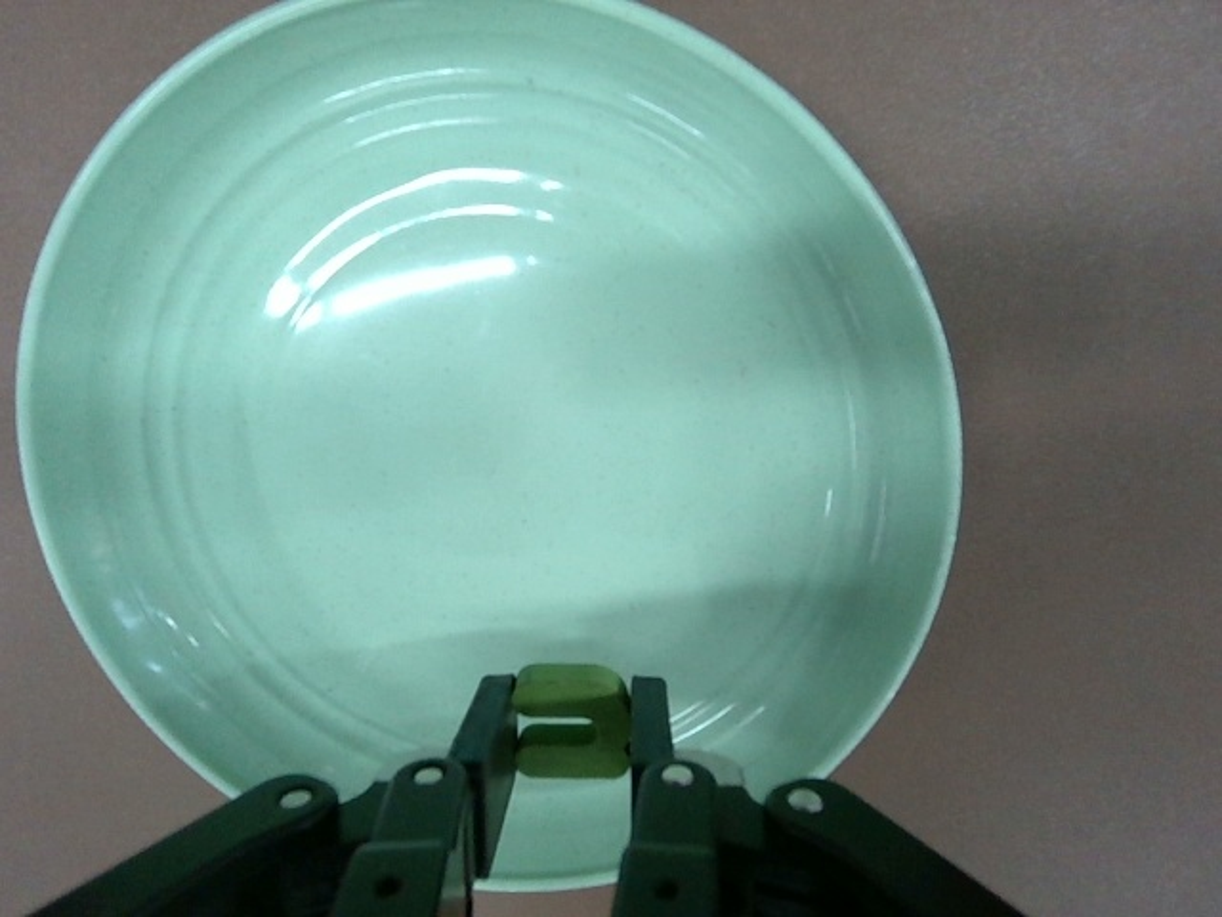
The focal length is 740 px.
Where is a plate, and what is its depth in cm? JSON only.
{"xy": [472, 339], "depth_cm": 17.0}
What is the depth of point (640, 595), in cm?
18.3
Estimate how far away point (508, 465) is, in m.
0.18
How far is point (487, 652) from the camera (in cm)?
19.0
